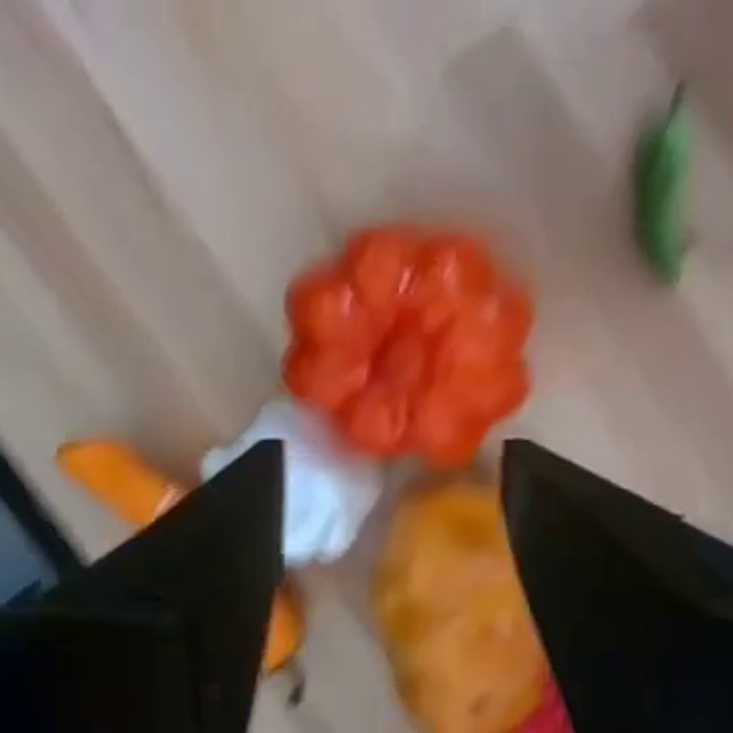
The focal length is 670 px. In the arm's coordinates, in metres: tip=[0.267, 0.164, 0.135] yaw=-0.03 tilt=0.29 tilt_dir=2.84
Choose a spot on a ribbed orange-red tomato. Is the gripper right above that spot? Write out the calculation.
Ribbed orange-red tomato: pixel (410, 347)
Going straight down, the gripper lands at: (468, 344)
Offset right in the image ≈ -0.016 m
Offset up in the image ≈ -0.001 m
Image right, in the arm's axes = (cos(yaw), sin(yaw)) = (cos(-0.03), sin(-0.03)) = (1.000, -0.030)
Image up, in the arm's axes = (-sin(yaw), cos(yaw)) = (0.030, 1.000)
Move = offset right × image right + offset up × image up = -0.016 × (1.000, -0.030) + (-0.001) × (0.030, 1.000) = (-0.016, -0.001) m
Target = tip + move = (0.267, 0.164) + (-0.016, -0.001) = (0.251, 0.163) m
Length of the move = √((-0.016)² + (-0.001)²) = 0.016 m
Lined up (within 0.02 m)? 0.016 < 0.02, so yes
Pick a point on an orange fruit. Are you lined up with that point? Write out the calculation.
Orange fruit: pixel (457, 599)
Going straight down, the gripper lands at: (468, 344)
Offset right in the image ≈ 0.002 m
Offset up in the image ≈ -0.085 m
Image right, in the arm's axes = (cos(yaw), sin(yaw)) = (cos(-0.03), sin(-0.03)) = (1.000, -0.030)
Image up, in the arm's axes = (-sin(yaw), cos(yaw)) = (0.030, 1.000)
Move = offset right × image right + offset up × image up = 0.002 × (1.000, -0.030) + (-0.085) × (0.030, 1.000) = (-0.001, -0.085) m
Target = tip + move = (0.267, 0.164) + (-0.001, -0.085) = (0.266, 0.079) m
Length of the move = √((-0.001)² + (-0.085)²) = 0.085 m
Lined up (within 0.02 m)? 0.085 ≥ 0.02, so no
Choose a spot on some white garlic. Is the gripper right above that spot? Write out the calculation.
White garlic: pixel (312, 489)
Going straight down, the gripper lands at: (468, 344)
Offset right in the image ≈ -0.049 m
Offset up in the image ≈ -0.056 m
Image right, in the arm's axes = (cos(yaw), sin(yaw)) = (cos(-0.03), sin(-0.03)) = (1.000, -0.030)
Image up, in the arm's axes = (-sin(yaw), cos(yaw)) = (0.030, 1.000)
Move = offset right × image right + offset up × image up = -0.049 × (1.000, -0.030) + (-0.056) × (0.030, 1.000) = (-0.051, -0.055) m
Target = tip + move = (0.267, 0.164) + (-0.051, -0.055) = (0.216, 0.109) m
Length of the move = √((-0.051)² + (-0.055)²) = 0.075 m
Lined up (within 0.02 m)? 0.075 ≥ 0.02, so no
